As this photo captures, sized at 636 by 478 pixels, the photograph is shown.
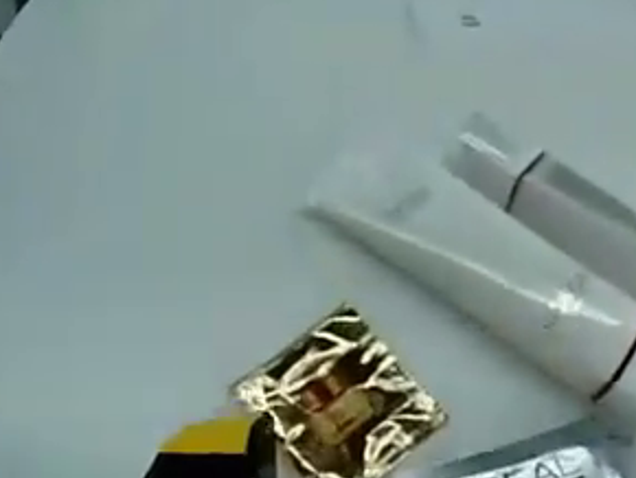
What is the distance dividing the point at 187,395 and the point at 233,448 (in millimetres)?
94

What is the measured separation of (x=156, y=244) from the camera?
22.4 centimetres

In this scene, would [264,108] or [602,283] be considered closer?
[602,283]

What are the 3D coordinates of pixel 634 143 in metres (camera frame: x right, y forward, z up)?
(0.188, 0.229, 0.060)

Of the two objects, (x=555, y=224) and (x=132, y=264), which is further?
(x=132, y=264)

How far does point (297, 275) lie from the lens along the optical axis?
20.7 centimetres

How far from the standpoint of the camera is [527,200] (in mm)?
188

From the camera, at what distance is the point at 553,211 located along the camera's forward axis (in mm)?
181

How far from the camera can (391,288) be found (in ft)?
0.649

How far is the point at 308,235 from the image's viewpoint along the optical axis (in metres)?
0.217

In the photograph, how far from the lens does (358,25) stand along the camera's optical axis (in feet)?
1.025

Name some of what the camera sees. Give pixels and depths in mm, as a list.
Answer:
- round white table [196,75]: 296 mm
- gold sachet [338,400]: 174 mm

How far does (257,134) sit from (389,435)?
0.170 metres

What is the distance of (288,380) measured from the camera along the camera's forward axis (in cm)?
18.1

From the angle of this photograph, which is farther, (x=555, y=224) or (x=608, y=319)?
(x=555, y=224)

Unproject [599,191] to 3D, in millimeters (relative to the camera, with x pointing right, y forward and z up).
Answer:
(125, 179, 21)

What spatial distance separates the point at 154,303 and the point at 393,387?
0.114 m

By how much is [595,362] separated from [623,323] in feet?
0.066
